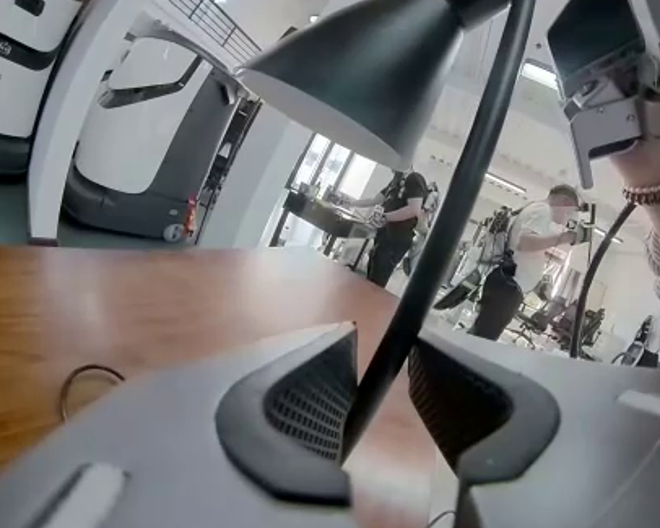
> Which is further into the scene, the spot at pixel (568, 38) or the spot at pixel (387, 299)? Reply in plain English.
That would be the spot at pixel (387, 299).
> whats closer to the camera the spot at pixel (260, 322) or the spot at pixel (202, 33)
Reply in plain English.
The closer one is the spot at pixel (260, 322).
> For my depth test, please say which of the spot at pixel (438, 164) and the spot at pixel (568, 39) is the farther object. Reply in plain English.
That would be the spot at pixel (438, 164).
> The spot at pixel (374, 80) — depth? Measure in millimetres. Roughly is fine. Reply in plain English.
That's 82 mm.
